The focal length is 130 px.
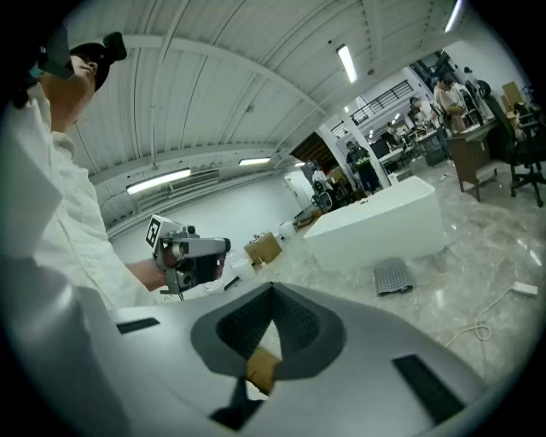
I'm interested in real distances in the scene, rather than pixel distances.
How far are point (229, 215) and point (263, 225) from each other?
1.23 meters

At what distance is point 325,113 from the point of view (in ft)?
9.68

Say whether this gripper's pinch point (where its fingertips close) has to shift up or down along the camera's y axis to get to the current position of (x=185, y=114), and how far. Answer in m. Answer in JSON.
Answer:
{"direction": "up", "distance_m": 1.533}

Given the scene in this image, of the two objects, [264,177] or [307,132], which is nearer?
[307,132]

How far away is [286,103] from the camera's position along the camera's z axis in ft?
7.13

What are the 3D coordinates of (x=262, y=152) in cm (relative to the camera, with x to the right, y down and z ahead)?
(-38.5, -207.8, 376.8)

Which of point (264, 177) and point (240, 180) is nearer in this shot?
point (240, 180)

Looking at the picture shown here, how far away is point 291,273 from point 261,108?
122.95 inches

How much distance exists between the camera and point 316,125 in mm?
3363

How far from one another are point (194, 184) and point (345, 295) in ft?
11.55

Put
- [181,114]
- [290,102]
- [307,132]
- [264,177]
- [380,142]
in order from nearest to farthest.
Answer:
[181,114], [290,102], [380,142], [307,132], [264,177]

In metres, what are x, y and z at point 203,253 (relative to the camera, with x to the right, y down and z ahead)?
(-0.151, 0.075, 0.248)

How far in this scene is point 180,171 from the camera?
1958mm

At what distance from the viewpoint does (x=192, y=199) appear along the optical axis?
310.2cm

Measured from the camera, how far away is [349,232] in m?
1.18

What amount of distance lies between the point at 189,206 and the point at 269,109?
118.77 inches

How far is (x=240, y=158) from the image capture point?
11.168ft

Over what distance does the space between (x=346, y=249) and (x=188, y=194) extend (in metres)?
3.41

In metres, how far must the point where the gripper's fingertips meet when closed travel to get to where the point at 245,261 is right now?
3.17

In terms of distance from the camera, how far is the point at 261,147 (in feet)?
10.62

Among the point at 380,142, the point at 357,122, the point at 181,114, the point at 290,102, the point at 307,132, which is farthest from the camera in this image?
the point at 357,122

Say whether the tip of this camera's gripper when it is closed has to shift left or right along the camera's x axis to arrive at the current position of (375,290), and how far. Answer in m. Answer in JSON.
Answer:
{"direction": "right", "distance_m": 0.890}

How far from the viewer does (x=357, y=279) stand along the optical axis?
3.715 feet

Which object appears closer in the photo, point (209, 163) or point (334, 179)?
point (209, 163)

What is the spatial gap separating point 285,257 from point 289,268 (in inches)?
26.86

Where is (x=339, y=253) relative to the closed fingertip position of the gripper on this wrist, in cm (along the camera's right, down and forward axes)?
(75.5, 35.3, 124.7)

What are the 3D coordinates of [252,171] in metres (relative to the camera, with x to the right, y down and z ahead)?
(-0.800, -1.720, 4.564)
